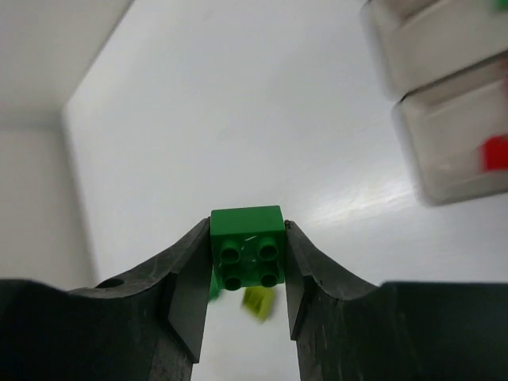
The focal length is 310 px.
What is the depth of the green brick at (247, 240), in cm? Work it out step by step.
True span ≈ 3.4 cm
Edges: (245, 208), (251, 286)
Span in pixels = √((251 - 245)² + (286 - 208)²) = 78 px
Distance = focal length × true span / span in pixels = 310 × 3.4 / 78 = 13.5 cm
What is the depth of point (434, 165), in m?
0.253
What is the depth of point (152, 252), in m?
0.540
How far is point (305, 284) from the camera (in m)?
0.077
